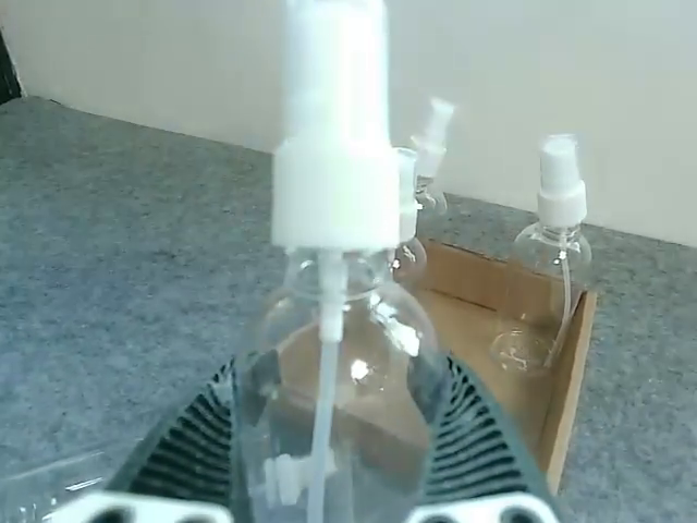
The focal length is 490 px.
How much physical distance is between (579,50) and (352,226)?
14.73 inches

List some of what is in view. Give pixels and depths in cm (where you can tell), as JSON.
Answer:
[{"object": "clear bottle", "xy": [339, 360]}, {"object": "cardboard box", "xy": [567, 382], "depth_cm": 25.3}]

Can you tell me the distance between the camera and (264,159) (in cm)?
52.7

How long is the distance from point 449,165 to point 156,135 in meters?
0.340

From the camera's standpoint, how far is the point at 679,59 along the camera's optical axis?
35.9 centimetres

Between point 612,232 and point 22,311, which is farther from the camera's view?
point 612,232

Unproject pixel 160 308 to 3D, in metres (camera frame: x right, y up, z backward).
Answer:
(-0.138, -0.032, -0.341)

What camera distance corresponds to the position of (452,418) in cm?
9.7

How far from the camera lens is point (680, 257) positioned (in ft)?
1.332

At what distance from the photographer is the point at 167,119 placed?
579mm

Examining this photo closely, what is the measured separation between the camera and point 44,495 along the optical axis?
236 mm

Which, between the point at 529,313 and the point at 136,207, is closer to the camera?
the point at 529,313

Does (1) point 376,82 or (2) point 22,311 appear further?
(2) point 22,311

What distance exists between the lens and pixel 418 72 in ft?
1.437

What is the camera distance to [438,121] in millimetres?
264

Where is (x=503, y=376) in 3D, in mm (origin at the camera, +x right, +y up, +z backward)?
(87, -70, -300)

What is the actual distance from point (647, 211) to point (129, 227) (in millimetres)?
445

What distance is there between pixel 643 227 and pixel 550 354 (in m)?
0.201
